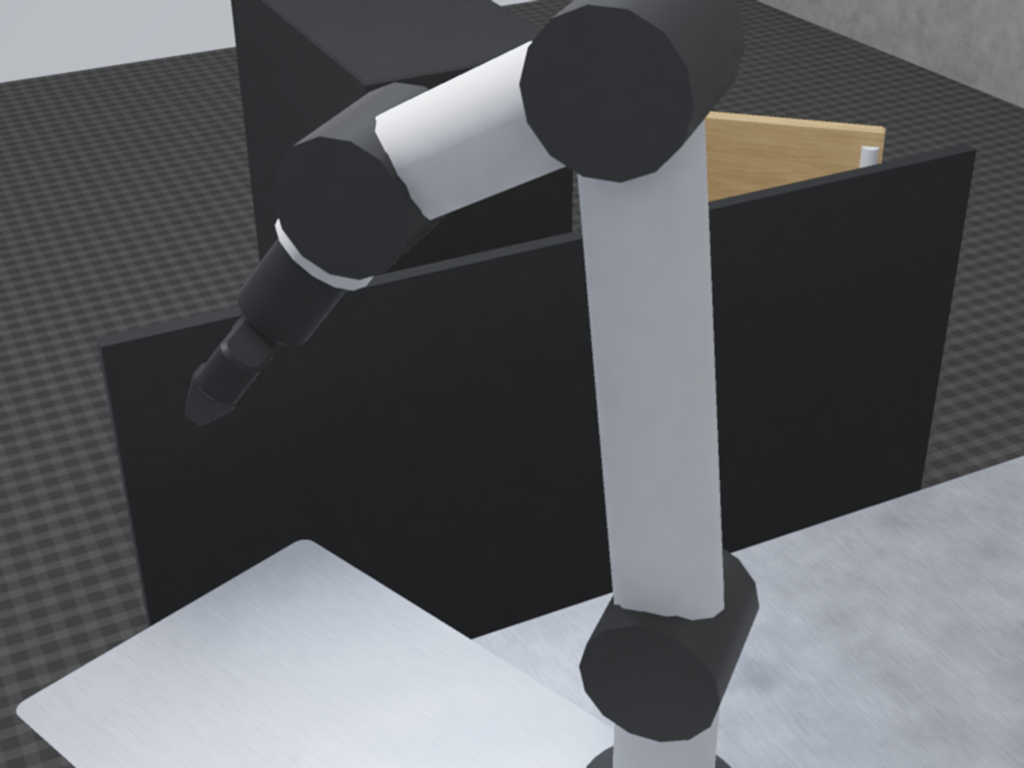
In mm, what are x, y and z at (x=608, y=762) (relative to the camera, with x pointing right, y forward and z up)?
(77, 1159, -302)

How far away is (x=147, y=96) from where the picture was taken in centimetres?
502.6

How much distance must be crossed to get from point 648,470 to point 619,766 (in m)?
0.280

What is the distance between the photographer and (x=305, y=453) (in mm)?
1587

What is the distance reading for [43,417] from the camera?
3239 millimetres

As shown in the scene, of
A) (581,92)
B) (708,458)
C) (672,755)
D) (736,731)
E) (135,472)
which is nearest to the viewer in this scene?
(581,92)

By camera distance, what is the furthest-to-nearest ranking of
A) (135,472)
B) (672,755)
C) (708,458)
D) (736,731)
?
(135,472) → (736,731) → (672,755) → (708,458)

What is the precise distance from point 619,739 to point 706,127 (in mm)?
1555

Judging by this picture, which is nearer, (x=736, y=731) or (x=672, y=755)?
(x=672, y=755)

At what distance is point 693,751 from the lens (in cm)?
105.8

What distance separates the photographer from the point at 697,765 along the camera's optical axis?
1.068 metres

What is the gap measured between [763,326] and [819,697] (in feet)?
2.104

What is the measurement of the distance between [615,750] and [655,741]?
0.055 metres

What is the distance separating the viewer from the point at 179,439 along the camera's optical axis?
1.508m

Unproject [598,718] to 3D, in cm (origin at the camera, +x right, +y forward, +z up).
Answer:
(7.5, 125.2, -28.8)

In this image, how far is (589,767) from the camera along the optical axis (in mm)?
1155

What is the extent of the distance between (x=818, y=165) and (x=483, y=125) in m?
1.649

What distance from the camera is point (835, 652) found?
1321 mm

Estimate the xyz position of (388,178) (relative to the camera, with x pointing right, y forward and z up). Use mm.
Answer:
(-79, 931, 132)

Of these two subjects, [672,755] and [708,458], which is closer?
[708,458]

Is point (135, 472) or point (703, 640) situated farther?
point (135, 472)

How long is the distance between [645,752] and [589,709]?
0.205 m

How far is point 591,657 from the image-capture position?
1.011 meters
